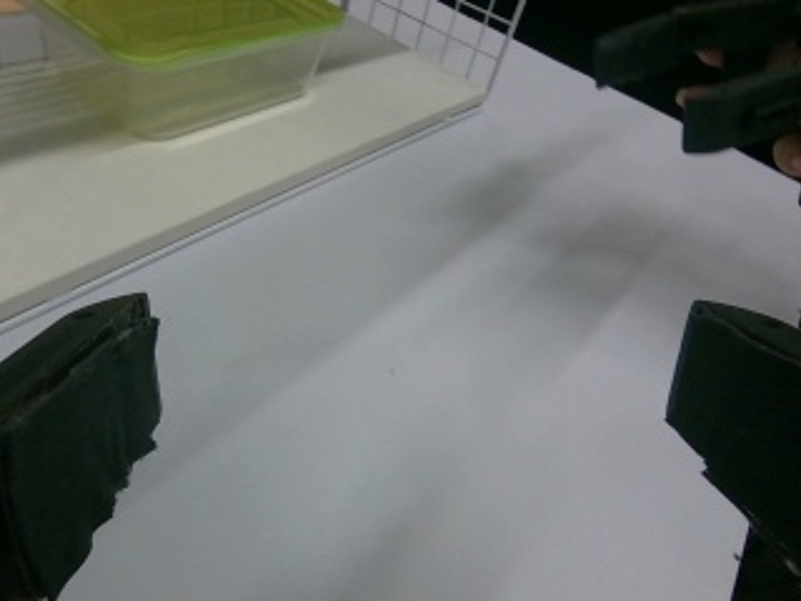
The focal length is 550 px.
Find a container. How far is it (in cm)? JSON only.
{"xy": [176, 66], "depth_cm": 24.5}
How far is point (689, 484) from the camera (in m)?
0.219
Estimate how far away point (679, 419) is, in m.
0.088
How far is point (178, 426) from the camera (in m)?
0.190
